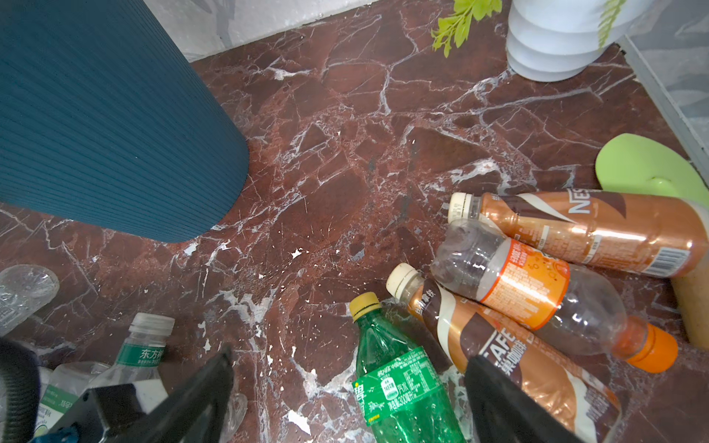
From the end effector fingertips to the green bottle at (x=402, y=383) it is 13 centimetres.
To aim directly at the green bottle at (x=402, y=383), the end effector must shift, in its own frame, down.
